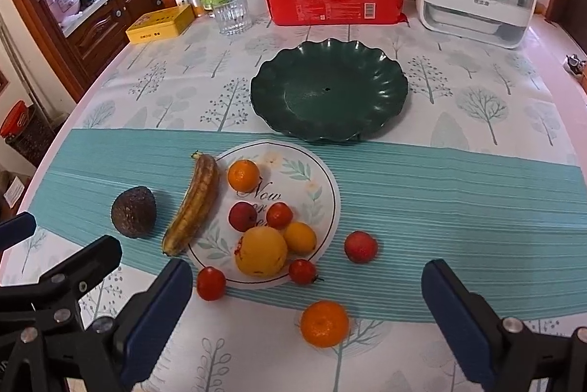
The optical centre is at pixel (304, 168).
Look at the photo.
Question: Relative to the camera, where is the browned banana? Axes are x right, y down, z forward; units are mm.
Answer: (-133, 39, 330)

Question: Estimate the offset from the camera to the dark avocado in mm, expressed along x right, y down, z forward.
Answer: (-210, 42, 318)

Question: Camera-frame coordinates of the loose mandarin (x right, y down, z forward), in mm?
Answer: (16, 133, 246)

